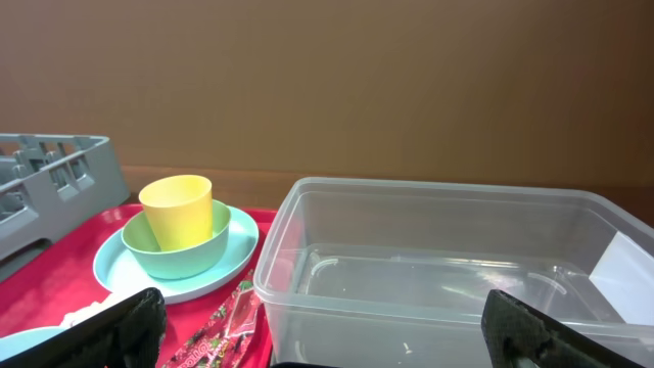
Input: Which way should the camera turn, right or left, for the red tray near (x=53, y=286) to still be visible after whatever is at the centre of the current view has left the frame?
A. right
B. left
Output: B
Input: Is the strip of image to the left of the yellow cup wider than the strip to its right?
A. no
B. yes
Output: A
